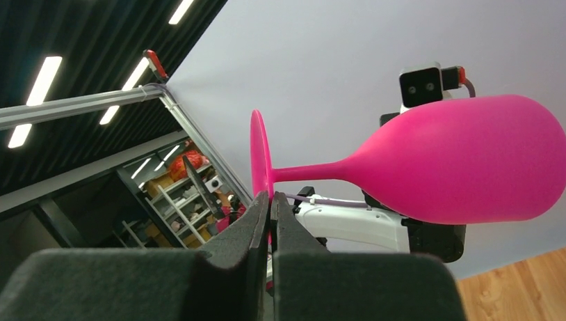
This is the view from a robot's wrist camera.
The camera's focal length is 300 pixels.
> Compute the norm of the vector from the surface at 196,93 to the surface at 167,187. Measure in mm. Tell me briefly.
The surface at 167,187 lies at a distance from the surface at 196,93 of about 3793 mm.
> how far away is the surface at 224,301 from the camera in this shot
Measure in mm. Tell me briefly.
Measured from the camera, the surface at 224,301 is 50 mm away.
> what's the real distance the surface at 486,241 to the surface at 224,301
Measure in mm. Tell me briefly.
The surface at 486,241 and the surface at 224,301 are 881 mm apart.
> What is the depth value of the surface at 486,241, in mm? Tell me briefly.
Seen from the camera, the surface at 486,241 lies at a depth of 739 mm.
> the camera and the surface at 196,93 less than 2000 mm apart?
Yes
